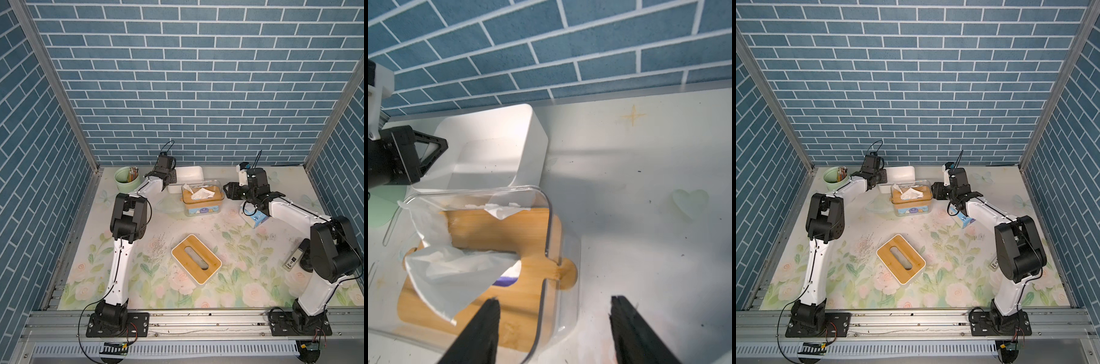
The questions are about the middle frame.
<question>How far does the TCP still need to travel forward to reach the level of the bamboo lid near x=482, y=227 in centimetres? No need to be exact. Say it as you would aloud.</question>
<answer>eleven centimetres</answer>
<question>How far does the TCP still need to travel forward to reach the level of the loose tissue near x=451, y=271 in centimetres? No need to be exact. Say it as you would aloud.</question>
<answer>six centimetres</answer>
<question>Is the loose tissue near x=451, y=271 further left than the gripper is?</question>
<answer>yep</answer>
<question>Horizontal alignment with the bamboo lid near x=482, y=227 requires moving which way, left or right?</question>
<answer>left</answer>
